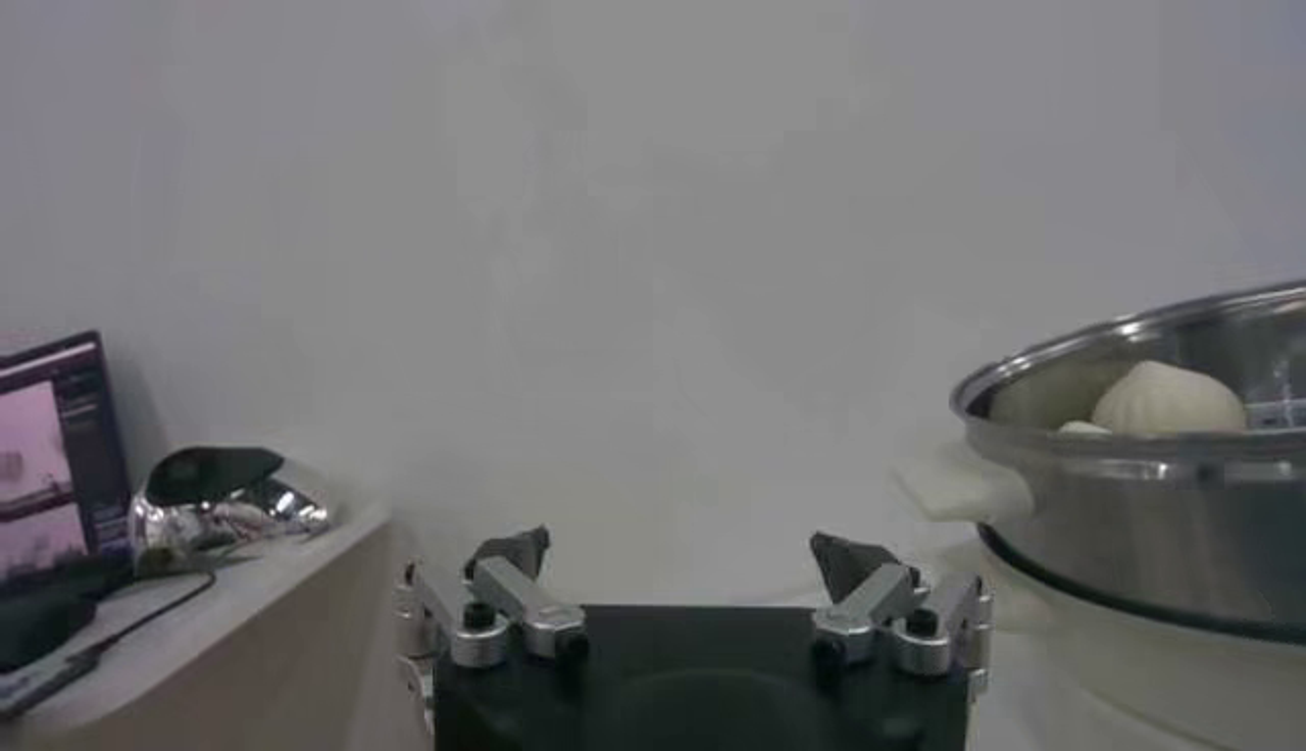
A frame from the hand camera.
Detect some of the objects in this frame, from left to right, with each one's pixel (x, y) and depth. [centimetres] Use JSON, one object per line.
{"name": "laptop", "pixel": [64, 484], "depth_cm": 66.7}
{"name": "white steamed bun", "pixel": [1153, 396], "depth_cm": 40.2}
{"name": "metal steamer pot", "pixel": [1209, 533], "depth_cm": 22.8}

